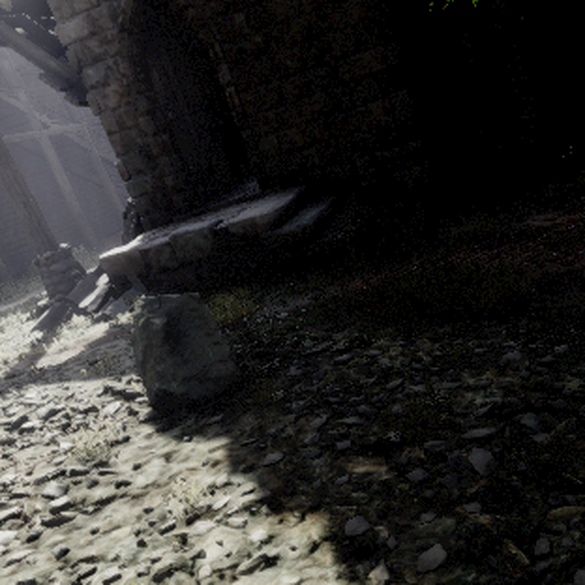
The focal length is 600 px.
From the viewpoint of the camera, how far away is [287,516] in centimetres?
317

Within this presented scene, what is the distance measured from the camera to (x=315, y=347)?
228 inches

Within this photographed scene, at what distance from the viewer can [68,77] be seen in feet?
42.9

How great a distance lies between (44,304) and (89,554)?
32.5 feet

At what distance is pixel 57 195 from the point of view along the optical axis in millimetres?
28554

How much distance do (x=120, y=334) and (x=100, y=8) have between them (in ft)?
21.4

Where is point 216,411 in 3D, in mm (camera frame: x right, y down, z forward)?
(-591, 988, 4898)

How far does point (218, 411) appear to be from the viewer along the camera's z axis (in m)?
4.89

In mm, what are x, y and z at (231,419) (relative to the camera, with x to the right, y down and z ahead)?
(-451, 1002, 4664)

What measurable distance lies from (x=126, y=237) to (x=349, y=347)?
382 inches

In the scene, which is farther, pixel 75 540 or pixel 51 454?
pixel 51 454

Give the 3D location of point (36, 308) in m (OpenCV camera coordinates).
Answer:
(-4.92, 0.41, 12.52)

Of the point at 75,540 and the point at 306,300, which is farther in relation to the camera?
the point at 306,300

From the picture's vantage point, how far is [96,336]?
9293 millimetres

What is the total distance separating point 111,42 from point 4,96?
1478 cm

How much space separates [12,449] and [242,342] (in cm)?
231

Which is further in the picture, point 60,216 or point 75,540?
point 60,216

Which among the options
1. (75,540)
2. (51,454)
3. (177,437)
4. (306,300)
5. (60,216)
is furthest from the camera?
(60,216)

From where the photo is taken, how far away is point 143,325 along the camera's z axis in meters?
5.27

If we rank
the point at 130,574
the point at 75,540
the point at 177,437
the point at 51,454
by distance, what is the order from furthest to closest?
the point at 51,454 → the point at 177,437 → the point at 75,540 → the point at 130,574

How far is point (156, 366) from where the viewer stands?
5107 millimetres

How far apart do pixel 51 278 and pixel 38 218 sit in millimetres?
1161

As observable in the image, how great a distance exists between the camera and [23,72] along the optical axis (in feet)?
93.5
